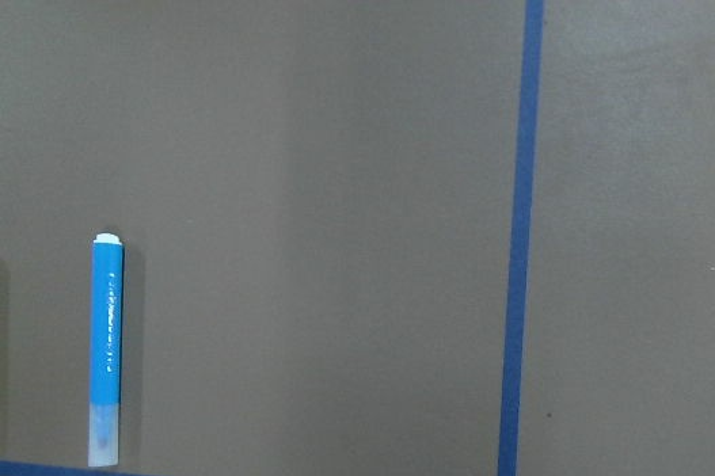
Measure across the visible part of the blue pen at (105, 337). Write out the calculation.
Real span ≈ 13.4 cm
Edges: (102, 466), (108, 234)
Span in the image = √((108 − 102)² + (466 − 234)²) = 232 px
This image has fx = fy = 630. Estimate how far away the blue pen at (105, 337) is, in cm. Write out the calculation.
Depth = focal length × real span ÷ span in the image = 630 × 13.4 ÷ 232 = 36.4 cm
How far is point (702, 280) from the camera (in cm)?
32.8
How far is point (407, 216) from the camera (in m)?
0.35
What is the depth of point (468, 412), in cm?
34.1
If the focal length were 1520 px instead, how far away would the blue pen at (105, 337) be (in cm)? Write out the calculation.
Depth = focal length × real span ÷ span in the image = 1520 × 13.4 ÷ 232 = 87.8 cm
